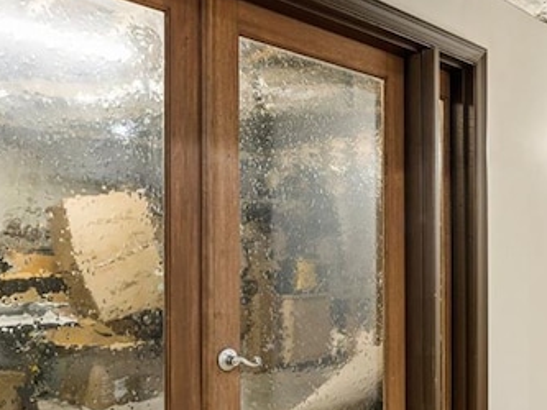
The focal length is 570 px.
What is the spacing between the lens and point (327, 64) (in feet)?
6.95

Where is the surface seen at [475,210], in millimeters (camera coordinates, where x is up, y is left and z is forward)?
(-24, -865, 2386)

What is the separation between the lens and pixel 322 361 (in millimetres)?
2035

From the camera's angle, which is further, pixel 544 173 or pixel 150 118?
pixel 544 173

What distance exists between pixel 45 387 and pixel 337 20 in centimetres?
147

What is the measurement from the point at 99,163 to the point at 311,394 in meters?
1.05

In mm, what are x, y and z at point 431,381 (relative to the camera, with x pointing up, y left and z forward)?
(-692, -619, 2155)

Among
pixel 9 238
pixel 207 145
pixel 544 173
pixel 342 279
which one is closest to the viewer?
pixel 9 238

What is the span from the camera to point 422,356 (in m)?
2.18

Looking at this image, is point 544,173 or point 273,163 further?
point 544,173

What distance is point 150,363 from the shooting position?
1.64 meters

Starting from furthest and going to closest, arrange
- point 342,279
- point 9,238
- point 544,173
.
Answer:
1. point 544,173
2. point 342,279
3. point 9,238

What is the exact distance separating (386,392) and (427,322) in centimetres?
32

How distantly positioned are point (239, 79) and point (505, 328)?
163 centimetres

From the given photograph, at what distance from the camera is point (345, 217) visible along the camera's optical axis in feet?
7.01

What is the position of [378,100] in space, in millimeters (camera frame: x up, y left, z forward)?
(408, -419, 2276)

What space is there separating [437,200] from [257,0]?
99 centimetres

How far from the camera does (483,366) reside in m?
2.34

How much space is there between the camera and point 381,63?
2281 millimetres

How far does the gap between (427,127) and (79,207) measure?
1353 mm

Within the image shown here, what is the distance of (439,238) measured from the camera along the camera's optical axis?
228 cm

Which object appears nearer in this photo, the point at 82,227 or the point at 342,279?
the point at 82,227

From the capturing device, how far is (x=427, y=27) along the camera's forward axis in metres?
2.25
